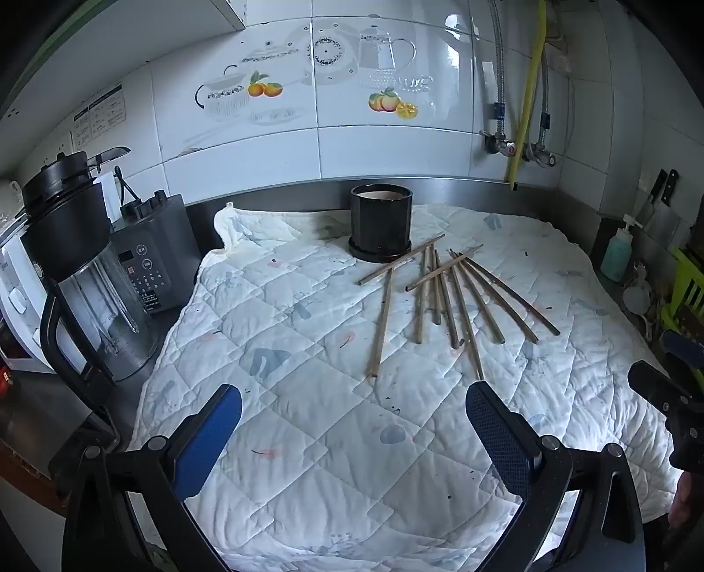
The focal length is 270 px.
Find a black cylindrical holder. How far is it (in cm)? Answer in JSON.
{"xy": [379, 209], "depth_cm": 39.7}
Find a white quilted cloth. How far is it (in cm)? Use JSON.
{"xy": [338, 469], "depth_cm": 19.8}
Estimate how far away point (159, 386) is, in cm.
25.5
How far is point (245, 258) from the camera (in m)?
0.477
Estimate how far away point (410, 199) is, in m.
0.404
